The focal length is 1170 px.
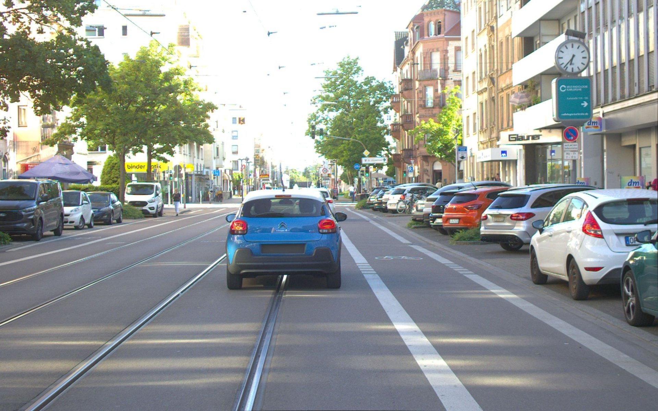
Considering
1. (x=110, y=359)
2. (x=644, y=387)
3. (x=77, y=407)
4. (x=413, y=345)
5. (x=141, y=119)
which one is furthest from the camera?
(x=141, y=119)

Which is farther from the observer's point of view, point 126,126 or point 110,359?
point 126,126

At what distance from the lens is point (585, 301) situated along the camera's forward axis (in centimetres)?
1526

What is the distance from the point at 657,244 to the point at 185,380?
5.48 metres

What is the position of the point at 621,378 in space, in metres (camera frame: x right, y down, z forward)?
(2.36, 1.41, 9.39)

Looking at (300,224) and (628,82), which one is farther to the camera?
(628,82)

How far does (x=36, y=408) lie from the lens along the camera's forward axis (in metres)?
8.16

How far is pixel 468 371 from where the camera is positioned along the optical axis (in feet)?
31.5

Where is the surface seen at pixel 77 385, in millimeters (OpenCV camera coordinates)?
(-1875, 1382, 8853)

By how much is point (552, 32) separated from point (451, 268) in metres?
41.0

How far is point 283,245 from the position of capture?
54.2 feet

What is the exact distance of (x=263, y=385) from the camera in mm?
8826

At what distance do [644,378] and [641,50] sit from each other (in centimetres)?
3733

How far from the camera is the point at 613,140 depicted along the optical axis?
5259 cm

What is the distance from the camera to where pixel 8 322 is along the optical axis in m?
13.2

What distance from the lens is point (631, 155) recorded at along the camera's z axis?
159 feet

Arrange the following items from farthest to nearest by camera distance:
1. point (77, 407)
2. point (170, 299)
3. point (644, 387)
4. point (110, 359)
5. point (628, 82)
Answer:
point (628, 82)
point (170, 299)
point (110, 359)
point (644, 387)
point (77, 407)

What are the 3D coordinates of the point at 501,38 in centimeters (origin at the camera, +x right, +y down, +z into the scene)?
(1171, -1081, 7860)

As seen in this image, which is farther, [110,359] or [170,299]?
[170,299]

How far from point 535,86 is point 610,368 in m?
58.5

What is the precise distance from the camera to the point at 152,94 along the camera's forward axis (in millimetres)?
70573

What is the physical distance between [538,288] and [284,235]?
3883mm

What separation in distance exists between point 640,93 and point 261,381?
3805 cm
